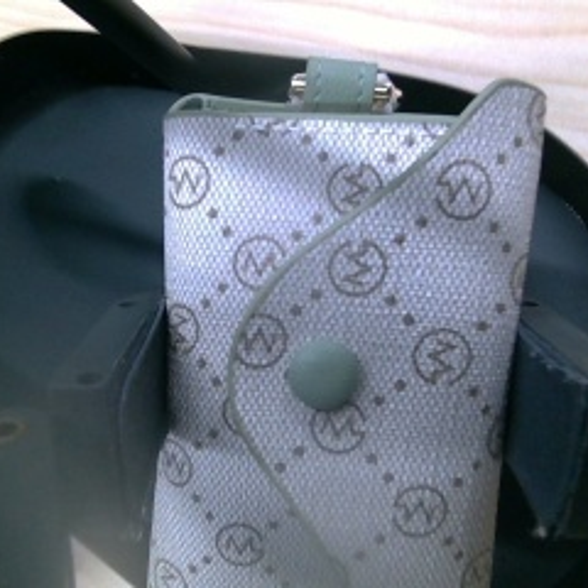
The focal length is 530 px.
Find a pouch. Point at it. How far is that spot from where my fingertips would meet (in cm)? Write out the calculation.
Where the fingertips would meet: at (315, 324), depth ≈ 11.2 cm
Pouch: at (344, 368), depth ≈ 7.7 cm
Ahead = object depth - fingertip depth = 7.7 - 11.2 = -3.5 cm
Right of the fingertips ≈ 0.1 cm
Down from the fingertips ≈ 0.4 cm
Straight-line distance = √(ahead² + right² + down²) = √((-3.5)² + 0.1² + 0.4²) = 3.5 cm
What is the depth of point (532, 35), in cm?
15.3
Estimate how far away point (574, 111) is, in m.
0.145
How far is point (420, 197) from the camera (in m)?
0.073
